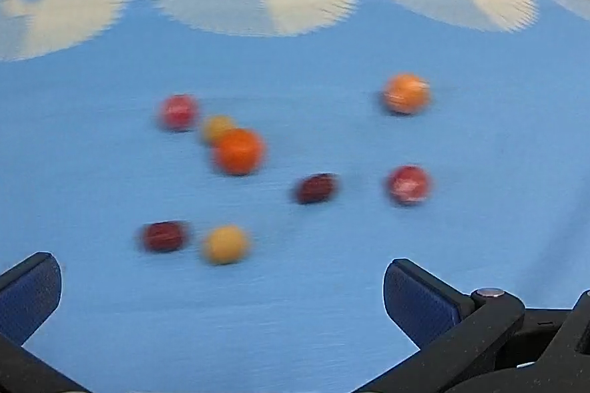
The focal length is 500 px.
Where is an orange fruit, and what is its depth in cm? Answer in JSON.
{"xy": [239, 149], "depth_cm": 38.3}
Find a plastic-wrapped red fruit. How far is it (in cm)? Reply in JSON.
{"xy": [406, 185], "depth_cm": 35.5}
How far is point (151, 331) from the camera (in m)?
0.292
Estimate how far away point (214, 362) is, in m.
0.276
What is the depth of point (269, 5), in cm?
60.8
